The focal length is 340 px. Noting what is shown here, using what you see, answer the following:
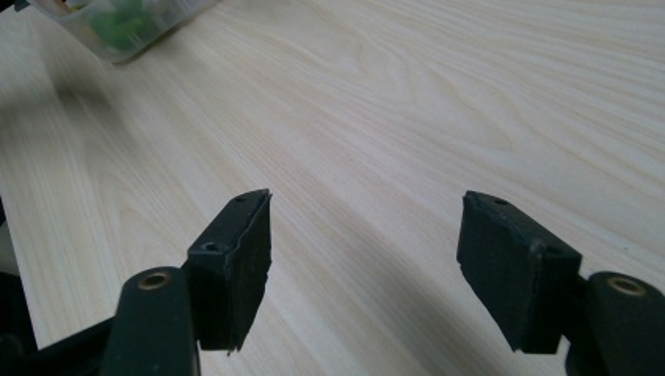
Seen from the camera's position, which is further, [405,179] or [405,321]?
[405,179]

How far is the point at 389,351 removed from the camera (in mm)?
131

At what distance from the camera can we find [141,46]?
0.29 m

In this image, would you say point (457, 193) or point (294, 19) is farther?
point (294, 19)

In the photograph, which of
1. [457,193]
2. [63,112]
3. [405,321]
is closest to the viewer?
[405,321]

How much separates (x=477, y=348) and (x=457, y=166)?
7.9 centimetres

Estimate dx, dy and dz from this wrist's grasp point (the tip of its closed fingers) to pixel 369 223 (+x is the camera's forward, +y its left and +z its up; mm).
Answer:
(47, -9, -8)

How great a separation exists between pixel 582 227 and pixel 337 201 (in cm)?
10.3

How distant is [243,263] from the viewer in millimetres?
74

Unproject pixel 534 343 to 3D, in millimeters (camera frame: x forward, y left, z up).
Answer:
(71, -43, -33)

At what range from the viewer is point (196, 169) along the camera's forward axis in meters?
0.21

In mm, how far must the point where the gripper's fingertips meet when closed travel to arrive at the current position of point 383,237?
46

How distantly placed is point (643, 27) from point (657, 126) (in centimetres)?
6.2

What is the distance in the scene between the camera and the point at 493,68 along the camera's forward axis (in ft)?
0.60

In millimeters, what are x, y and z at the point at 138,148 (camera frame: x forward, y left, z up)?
(233, 132, 28)

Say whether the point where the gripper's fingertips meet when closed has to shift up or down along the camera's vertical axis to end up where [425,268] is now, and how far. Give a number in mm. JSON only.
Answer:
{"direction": "down", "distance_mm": 25}

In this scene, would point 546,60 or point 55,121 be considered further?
point 55,121

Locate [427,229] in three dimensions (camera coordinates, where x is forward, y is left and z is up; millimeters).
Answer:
(151, -43, -18)

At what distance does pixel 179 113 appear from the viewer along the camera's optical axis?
0.24 m

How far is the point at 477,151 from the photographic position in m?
0.16

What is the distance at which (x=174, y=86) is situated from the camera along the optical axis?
25.7cm

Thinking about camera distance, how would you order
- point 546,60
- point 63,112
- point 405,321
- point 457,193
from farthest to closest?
1. point 63,112
2. point 546,60
3. point 457,193
4. point 405,321

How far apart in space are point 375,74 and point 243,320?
0.17 metres

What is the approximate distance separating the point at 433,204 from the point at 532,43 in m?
0.11

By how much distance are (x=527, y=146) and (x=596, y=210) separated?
0.04 m

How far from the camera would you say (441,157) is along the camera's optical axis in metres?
0.17

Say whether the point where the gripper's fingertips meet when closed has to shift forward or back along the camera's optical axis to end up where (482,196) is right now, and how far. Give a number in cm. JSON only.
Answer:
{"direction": "back", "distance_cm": 1.9}
